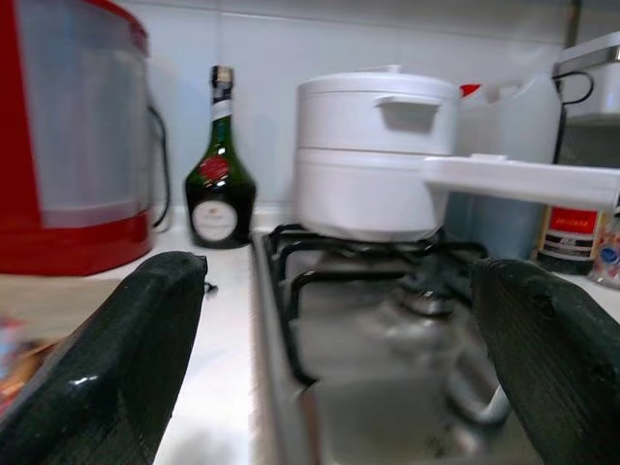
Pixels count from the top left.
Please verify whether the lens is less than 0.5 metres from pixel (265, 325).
yes
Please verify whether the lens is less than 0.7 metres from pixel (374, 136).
yes
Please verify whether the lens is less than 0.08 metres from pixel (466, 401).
no
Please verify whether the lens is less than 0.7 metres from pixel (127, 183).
yes
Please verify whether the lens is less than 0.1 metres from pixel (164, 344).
yes
